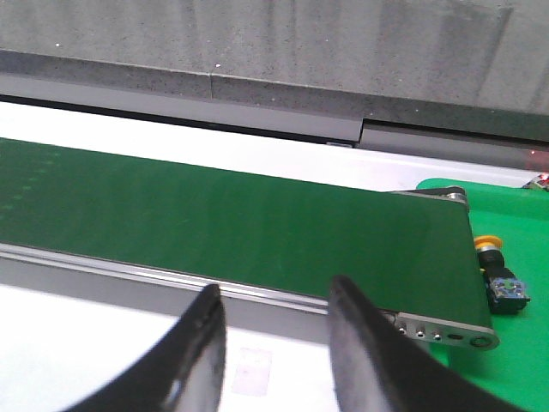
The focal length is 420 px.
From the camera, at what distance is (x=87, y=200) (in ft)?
1.412

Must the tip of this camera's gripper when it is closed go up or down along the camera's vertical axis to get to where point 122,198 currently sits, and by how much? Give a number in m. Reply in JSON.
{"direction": "up", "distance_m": 0.029}

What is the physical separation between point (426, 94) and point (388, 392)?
558 millimetres

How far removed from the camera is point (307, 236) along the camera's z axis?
0.404 meters

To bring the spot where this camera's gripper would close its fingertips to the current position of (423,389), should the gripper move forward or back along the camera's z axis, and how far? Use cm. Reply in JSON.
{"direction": "back", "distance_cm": 5.2}

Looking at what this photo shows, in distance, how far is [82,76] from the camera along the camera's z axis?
0.631 metres

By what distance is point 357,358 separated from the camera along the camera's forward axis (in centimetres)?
8.1

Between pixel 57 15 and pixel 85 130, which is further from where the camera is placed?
pixel 57 15

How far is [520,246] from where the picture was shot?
0.495 metres

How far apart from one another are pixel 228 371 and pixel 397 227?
0.685 feet

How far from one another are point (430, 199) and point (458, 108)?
0.173 meters

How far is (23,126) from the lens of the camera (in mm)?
651

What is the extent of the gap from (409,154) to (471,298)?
1.026 ft

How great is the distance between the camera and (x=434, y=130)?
2.020 ft

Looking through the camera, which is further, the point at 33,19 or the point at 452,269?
the point at 33,19

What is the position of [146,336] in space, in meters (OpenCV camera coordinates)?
(-0.118, 0.132, 0.401)

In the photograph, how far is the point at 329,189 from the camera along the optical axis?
1.492ft

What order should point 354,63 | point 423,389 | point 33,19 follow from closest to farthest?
point 423,389
point 354,63
point 33,19

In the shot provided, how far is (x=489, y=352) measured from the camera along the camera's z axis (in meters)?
0.396

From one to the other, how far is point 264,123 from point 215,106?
0.255 ft

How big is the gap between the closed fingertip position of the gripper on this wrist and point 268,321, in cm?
31.3

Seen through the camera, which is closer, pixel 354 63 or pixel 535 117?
pixel 535 117

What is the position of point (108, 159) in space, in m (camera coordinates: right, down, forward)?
(-0.185, -0.042, 0.481)

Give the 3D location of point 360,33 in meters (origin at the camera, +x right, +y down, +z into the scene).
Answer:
(0.151, -0.276, 0.721)

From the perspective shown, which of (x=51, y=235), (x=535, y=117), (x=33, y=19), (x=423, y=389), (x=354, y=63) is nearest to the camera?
(x=423, y=389)

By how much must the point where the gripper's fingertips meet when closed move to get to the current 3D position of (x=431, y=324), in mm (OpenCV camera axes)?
(125, 70, 223)
